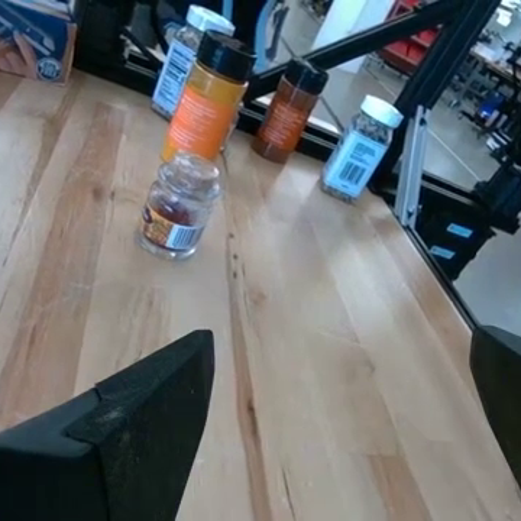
Question: Which sits closer to the frame's right border: the brown jar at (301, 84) or the orange-filled bottle at (219, 80)?
Answer: the brown jar

Question: If you tore the picture into two strips with a vertical tear separating the brown jar from the orange-filled bottle at (219, 80), which strip would the brown jar be on, the right or left strip?
Answer: right

